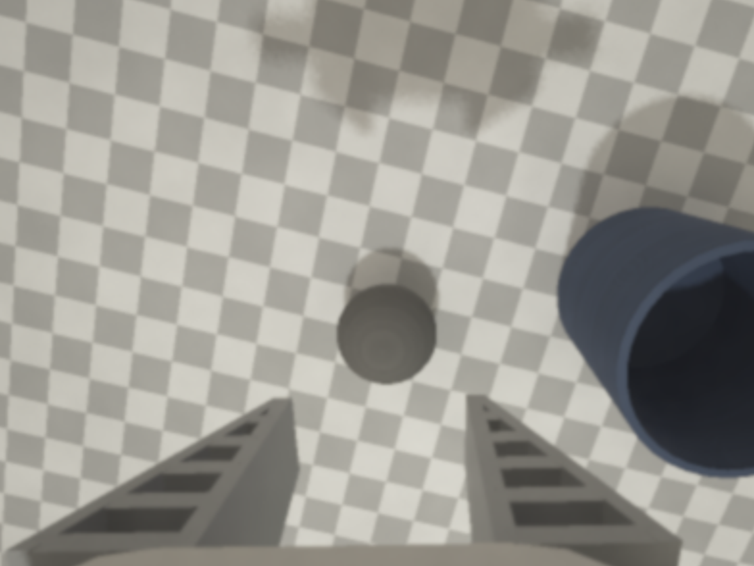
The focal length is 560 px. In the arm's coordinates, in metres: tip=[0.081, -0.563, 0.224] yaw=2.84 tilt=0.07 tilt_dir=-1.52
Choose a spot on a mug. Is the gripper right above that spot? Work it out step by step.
Mug: pixel (724, 337)
Going straight down, the gripper lands at: (412, 277)
Offset right in the image ≈ 0.135 m
Offset up in the image ≈ -0.024 m
Image right, in the arm's axes = (cos(yaw), sin(yaw)) = (cos(2.84), sin(2.84)) = (-0.955, 0.297)
Image up, in the arm's axes = (-sin(yaw), cos(yaw)) = (-0.297, -0.955)
Move = offset right × image right + offset up × image up = 0.135 × (-0.955, 0.297) + (-0.024) × (-0.297, -0.955) = (-0.122, 0.063) m
Target = tip + move = (0.081, -0.563) + (-0.122, 0.063) = (-0.041, -0.500) m
Distance to move = √((-0.122)² + 0.063²) = 0.137 m
Lined up (within 0.02 m)? 0.137 ≥ 0.02, so no
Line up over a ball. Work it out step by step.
Ball: pixel (387, 334)
Going straight down, the gripper lands at: (412, 277)
Offset right in the image ≈ -0.008 m
Offset up in the image ≈ -0.013 m
Image right, in the arm's axes = (cos(yaw), sin(yaw)) = (cos(2.84), sin(2.84)) = (-0.955, 0.297)
Image up, in the arm's axes = (-sin(yaw), cos(yaw)) = (-0.297, -0.955)
Move = offset right × image right + offset up × image up = -0.008 × (-0.955, 0.297) + (-0.013) × (-0.297, -0.955) = (0.012, 0.010) m
Target = tip + move = (0.081, -0.563) + (0.012, 0.010) = (0.093, -0.553) m
Distance to move = √(0.012² + 0.010²) = 0.016 m
Lined up to begin with (within 0.02 m)? 0.016 < 0.02, so yes
